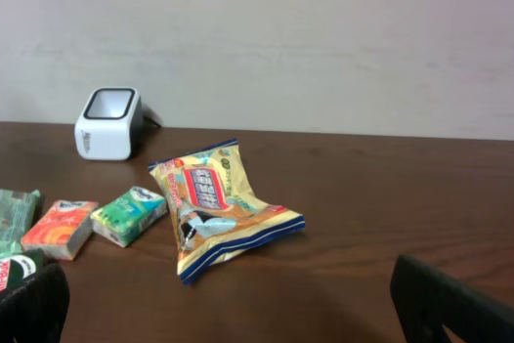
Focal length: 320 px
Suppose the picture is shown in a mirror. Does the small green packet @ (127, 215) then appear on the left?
no
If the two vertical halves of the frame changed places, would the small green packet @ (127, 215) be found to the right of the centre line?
yes
